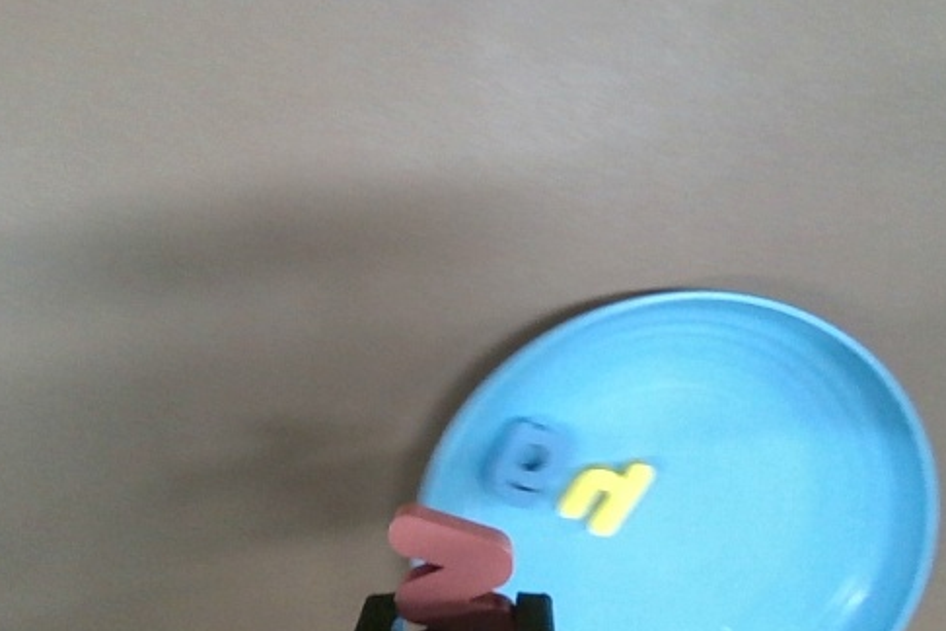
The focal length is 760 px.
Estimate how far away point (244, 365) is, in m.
0.276
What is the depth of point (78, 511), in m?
0.284
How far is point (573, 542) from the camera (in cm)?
29.8
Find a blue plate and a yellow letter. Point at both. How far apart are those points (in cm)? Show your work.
Blue plate: pixel (734, 462), depth ~ 29.5 cm
Yellow letter: pixel (602, 491), depth ~ 29.3 cm
Gap across the image ~ 5.3 cm
Depth gap = 29.5 - 29.3 = 0.2 cm
Total distance = sqrt(gap across the image**2 + depth gap**2) = sqrt(5.3**2 + 0.2**2) = 5.3 cm
